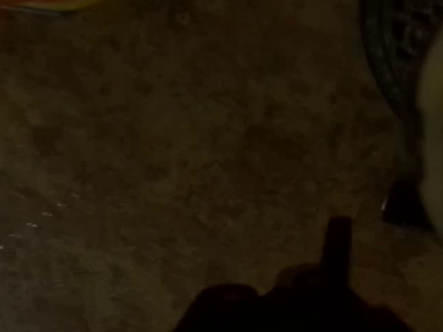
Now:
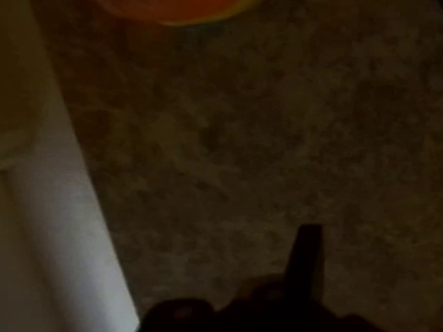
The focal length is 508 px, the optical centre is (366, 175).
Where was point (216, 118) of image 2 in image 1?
[54, 118]
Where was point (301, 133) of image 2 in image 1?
[166, 165]
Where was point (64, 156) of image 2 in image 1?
out of view
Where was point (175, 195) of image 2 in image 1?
out of view
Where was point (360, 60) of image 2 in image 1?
[254, 101]
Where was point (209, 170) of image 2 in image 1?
[39, 177]
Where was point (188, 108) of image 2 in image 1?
[17, 96]
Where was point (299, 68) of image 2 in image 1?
[174, 88]
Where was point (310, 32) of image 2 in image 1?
[194, 48]
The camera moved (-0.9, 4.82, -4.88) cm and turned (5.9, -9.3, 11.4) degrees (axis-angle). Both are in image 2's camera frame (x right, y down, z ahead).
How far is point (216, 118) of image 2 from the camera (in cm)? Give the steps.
Same point in image 1: (54, 118)
Lens distortion: small
Without the rotation = (54, 118) rotated by (-5.9, 9.3, -11.4) degrees = (158, 223)
Shift in y = 223 - 118 = 105 px
Pixels from centre = 223 - 175 = 48 px
Depth = (focal length * move down - pixels from centre * move ahead) / shift = (508 * 4.82 - 48 * (-4.88)) / 105 = (2448.56 - (-234.24)) / 105 = 2682.8 / 105 = 25.6 cm
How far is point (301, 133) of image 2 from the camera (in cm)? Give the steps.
Same point in image 1: (166, 165)
Lens distortion: small
Without the rotation = (166, 165) rotated by (-5.9, 9.3, -11.4) degrees = (262, 247)
Shift in y = 247 - 133 = 114 px
Pixels from centre = 247 - 175 = 72 px
Depth = (focal length * move down - pixels from centre * move ahead) / shift = (508 * 4.82 - 72 * (-4.88)) / 114 = (2448.56 - (-351.36)) / 114 = 2799.92 / 114 = 24.6 cm
